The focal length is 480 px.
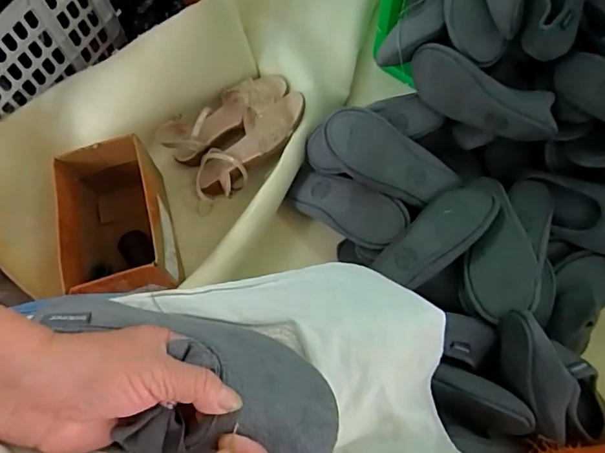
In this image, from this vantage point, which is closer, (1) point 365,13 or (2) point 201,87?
(2) point 201,87

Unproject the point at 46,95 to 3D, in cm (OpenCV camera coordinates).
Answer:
(-44.5, -22.7, 84.1)

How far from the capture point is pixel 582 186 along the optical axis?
78.5 centimetres

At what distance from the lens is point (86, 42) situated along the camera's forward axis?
0.898 metres

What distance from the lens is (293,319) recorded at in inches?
14.71

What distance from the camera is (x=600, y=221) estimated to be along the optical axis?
76.2 centimetres

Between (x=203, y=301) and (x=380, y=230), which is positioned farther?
(x=380, y=230)

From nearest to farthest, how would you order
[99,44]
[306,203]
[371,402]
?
[371,402]
[306,203]
[99,44]

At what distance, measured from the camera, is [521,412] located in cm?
64.9

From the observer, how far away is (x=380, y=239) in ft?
2.529

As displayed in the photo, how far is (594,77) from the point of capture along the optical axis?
0.723m

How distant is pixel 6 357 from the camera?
0.255m

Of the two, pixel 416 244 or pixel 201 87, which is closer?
pixel 416 244

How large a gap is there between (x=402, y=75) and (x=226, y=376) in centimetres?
78.4

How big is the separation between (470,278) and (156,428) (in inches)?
20.45

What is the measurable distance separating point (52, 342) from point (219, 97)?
2.347ft

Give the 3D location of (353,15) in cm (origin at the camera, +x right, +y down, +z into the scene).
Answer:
(11.1, -46.0, 105.7)

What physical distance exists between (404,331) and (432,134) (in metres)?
0.548

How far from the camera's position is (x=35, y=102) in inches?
33.14

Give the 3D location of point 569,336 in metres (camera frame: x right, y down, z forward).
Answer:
(0.390, 0.161, 0.706)

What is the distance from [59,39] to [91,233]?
1.113ft

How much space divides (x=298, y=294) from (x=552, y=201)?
21.89 inches

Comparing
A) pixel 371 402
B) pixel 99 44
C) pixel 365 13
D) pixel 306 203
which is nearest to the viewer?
pixel 371 402
